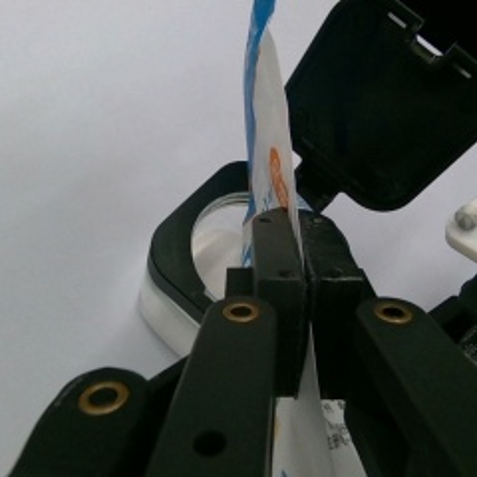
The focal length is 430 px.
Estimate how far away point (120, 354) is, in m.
0.225
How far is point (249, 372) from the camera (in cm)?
6.1
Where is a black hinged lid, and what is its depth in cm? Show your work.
Location: (394, 104)
Edge pixels: (310, 201), (426, 48)
Span in pixels = √((426 - 310)² + (201 - 48)²) = 192 px
Physical span ≈ 7.9 cm
Distance = focal length × physical span / span in pixels = 430 × 7.9 / 192 = 17.7 cm
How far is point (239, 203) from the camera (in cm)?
20.2
